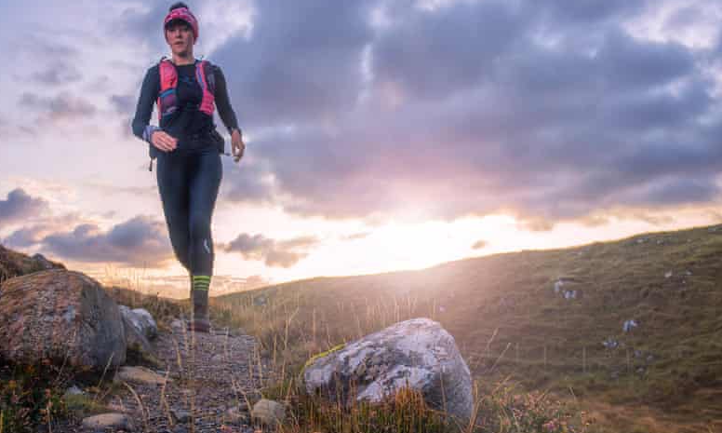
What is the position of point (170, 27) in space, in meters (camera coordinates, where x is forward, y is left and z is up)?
(7.64, 2.71, 2.69)

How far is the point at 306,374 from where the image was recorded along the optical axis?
6003 mm

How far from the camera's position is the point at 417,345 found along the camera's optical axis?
18.3 feet

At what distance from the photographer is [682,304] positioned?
4526 centimetres

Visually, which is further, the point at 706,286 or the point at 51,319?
the point at 706,286

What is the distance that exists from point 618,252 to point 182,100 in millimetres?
60728

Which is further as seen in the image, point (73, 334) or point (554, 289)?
point (554, 289)

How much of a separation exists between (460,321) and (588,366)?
37.0ft

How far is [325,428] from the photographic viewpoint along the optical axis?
15.2 ft

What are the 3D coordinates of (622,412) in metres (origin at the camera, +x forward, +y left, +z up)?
(31.15, -15.15, -11.36)

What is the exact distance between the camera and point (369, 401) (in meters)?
4.75

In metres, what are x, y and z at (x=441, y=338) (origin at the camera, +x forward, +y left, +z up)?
(5.69, -0.85, -1.29)

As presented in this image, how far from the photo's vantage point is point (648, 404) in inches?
1300

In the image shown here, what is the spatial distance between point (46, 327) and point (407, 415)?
4.06 metres

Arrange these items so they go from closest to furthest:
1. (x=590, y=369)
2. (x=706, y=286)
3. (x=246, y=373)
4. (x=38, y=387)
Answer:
(x=38, y=387)
(x=246, y=373)
(x=590, y=369)
(x=706, y=286)

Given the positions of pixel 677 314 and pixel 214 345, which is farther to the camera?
pixel 677 314

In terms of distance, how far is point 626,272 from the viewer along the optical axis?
171ft

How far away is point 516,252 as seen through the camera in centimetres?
6679

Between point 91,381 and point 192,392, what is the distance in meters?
1.27

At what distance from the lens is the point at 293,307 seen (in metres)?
15.4

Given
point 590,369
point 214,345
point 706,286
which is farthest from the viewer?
point 706,286

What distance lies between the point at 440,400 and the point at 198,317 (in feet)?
14.0

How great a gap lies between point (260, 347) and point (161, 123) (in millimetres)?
4300
